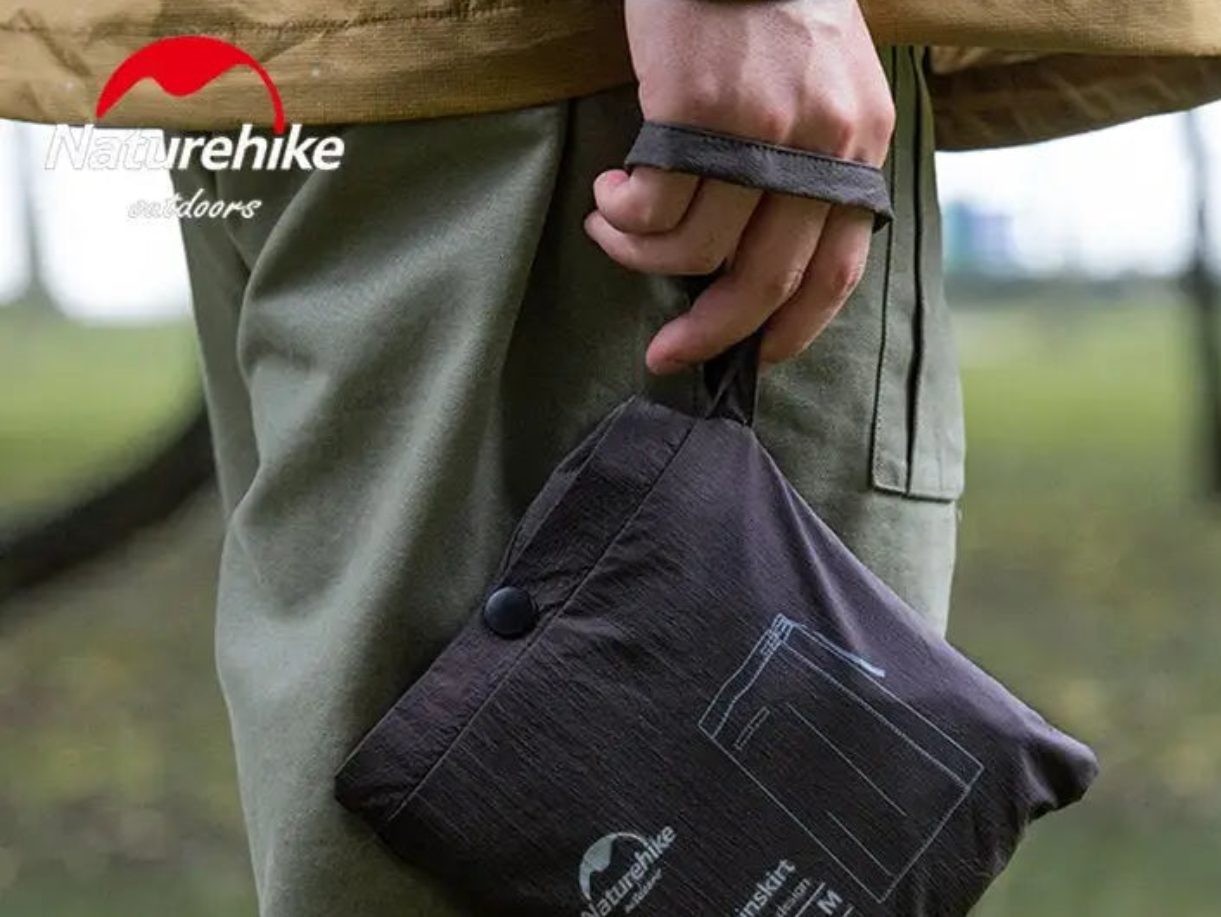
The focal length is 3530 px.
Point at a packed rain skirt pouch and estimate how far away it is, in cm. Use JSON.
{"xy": [709, 769], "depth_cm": 117.1}
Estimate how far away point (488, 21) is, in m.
1.173
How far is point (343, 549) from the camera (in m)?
1.210
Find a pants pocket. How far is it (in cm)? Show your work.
Position in the image: (914, 312)
Endpoints: (907, 45), (924, 499)
Apparent span = √((924 − 907)² + (499 − 45)²) = 454 px
Real span ≈ 16.1 cm
Distance from the camera = focal length × real span / apparent span = 3530 × 16.1 / 454 = 125.2 cm
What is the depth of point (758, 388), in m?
1.204
